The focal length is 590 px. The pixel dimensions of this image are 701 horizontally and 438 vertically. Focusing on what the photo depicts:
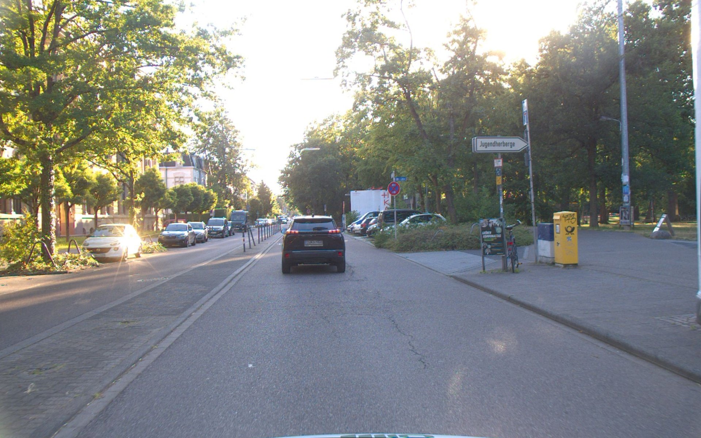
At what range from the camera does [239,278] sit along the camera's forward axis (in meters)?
15.1

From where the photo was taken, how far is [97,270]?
20138 mm

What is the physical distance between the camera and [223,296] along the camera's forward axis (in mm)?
11696

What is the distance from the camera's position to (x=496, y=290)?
11.5m

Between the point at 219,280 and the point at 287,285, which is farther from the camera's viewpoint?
the point at 219,280

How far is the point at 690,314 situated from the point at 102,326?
8061 millimetres

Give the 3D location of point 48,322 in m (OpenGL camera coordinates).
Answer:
(-4.85, -1.60, -9.28)

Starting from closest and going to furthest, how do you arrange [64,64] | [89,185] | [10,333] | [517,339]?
[517,339] → [10,333] → [64,64] → [89,185]

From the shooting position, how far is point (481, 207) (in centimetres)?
2893

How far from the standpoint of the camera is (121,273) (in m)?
18.6

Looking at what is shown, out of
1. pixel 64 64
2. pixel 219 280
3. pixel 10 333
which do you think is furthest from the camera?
pixel 64 64

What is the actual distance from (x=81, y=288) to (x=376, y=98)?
1987cm

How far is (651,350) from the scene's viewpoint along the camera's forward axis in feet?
20.8

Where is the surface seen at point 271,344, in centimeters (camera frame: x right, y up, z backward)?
(-103, -149, -713)

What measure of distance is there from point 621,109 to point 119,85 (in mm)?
23236

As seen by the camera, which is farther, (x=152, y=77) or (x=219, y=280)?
(x=152, y=77)

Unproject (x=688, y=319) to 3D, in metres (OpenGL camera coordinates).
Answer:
(4.25, -1.27, -7.55)

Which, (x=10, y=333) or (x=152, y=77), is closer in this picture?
(x=10, y=333)

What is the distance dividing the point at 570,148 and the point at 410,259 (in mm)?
18210

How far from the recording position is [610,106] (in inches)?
1270

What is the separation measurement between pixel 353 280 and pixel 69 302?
20.6 feet

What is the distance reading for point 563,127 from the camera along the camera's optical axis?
33097 mm

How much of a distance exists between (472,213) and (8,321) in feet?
73.7
